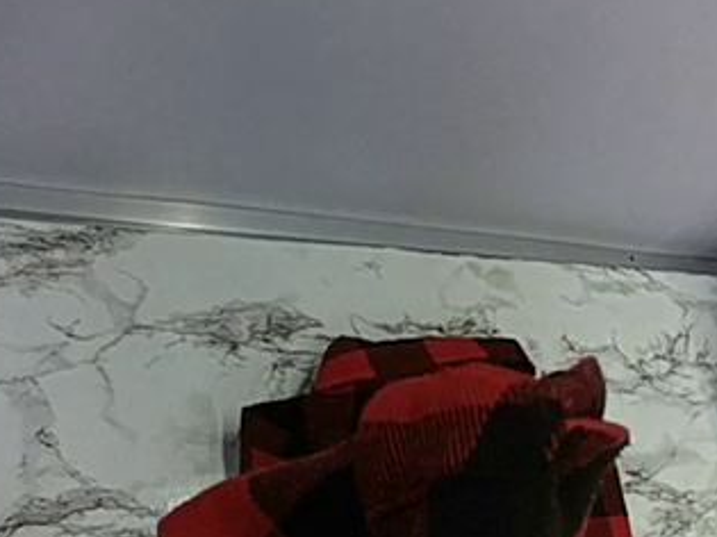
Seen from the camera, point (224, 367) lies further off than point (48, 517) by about 0.088 m.
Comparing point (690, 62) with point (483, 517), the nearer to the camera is point (483, 517).
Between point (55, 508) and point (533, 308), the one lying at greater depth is point (533, 308).
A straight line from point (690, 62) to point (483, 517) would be 0.479 m long.
